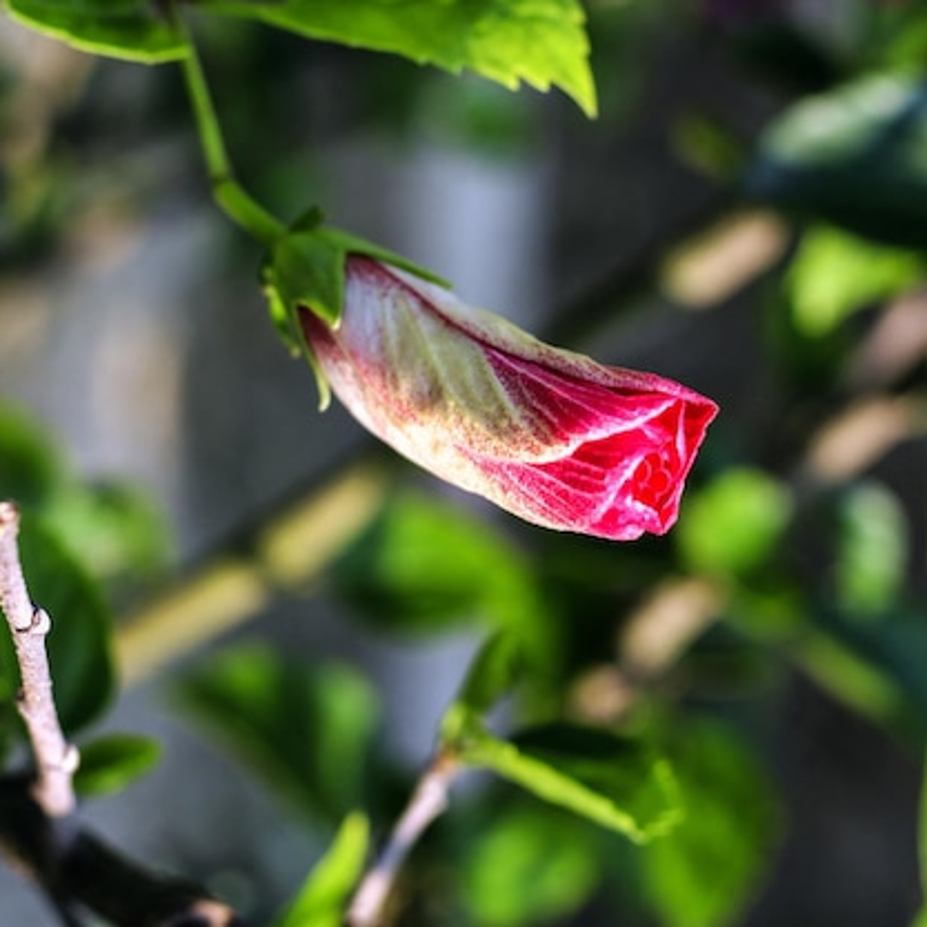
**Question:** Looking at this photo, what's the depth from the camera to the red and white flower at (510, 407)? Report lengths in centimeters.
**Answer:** Looks like 34.6 centimeters.

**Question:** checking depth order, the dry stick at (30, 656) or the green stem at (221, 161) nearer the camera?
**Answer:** Pretty sure it's the dry stick.

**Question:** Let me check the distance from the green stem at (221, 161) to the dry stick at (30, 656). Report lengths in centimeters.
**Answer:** Best guess: 9.6 centimeters.

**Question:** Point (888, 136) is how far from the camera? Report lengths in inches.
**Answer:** It's about 22.9 inches away.

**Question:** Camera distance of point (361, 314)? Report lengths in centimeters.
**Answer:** Estimated at 36.8 centimeters.

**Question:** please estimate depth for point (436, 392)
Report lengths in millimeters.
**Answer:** The depth is 353 millimeters.

